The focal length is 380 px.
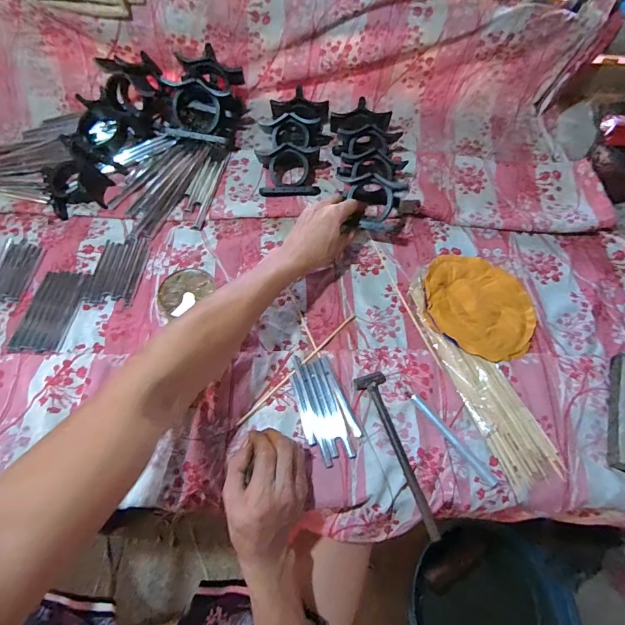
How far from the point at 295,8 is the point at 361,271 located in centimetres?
46.8

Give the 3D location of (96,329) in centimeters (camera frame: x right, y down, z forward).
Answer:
(-29.6, 2.4, 51.7)

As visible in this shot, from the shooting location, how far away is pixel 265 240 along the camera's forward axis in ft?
1.99

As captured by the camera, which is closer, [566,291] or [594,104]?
[566,291]

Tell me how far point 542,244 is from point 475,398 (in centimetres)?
31.3

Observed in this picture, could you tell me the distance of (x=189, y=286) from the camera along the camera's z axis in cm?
48.4

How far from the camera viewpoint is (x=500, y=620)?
86.2 centimetres

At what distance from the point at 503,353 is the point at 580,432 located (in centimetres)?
12.7

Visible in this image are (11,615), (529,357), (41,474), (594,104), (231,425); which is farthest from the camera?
(594,104)

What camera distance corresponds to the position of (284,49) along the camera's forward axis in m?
0.70

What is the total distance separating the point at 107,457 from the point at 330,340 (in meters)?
0.31

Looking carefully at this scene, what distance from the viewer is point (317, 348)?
1.683 feet

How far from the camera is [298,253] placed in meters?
0.49

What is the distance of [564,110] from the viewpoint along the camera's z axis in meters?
0.80

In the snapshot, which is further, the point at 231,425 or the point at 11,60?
the point at 11,60

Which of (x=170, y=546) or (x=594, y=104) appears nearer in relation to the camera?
(x=594, y=104)

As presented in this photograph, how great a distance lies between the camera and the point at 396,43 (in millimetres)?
675

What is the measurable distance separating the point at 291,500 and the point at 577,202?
2.118 ft

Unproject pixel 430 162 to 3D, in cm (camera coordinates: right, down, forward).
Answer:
(21.8, -27.7, 69.6)

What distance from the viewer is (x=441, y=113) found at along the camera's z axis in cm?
77.5

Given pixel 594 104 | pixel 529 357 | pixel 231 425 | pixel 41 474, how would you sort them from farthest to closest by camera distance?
pixel 594 104, pixel 529 357, pixel 231 425, pixel 41 474

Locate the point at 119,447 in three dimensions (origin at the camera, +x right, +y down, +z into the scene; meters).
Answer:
(-0.139, 0.097, 0.270)

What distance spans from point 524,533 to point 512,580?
10.9 cm
